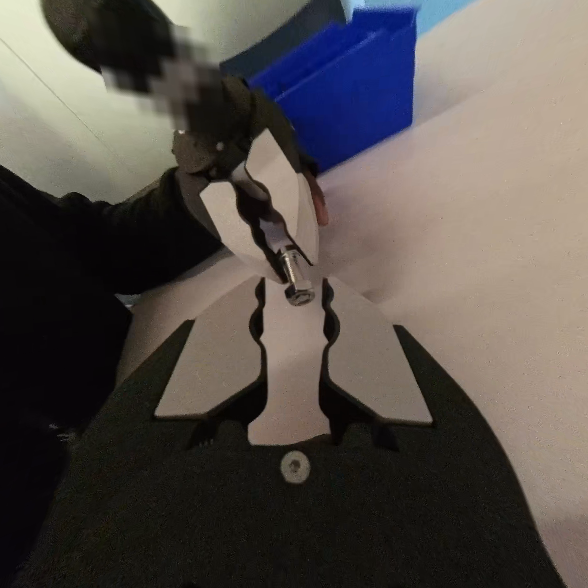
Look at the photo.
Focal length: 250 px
Operator: Which one is farther, camera-wise: the surface at (x=3, y=283) or the surface at (x=483, y=267)?
Robot: The surface at (x=3, y=283).
Operator: Which one is farther, camera-wise: the surface at (x=536, y=218) or the surface at (x=64, y=153)?
Robot: The surface at (x=64, y=153).
Operator: Which one is farther, camera-wise: the surface at (x=523, y=12) or the surface at (x=467, y=470)?
Robot: The surface at (x=523, y=12).
Operator: quick q: the surface at (x=72, y=431) under 20 in from the cam? Return a boolean.
Robot: True
Operator: How much distance lies between the surface at (x=64, y=153) and the surface at (x=523, y=12), point to point?
Robot: 60.0 in.
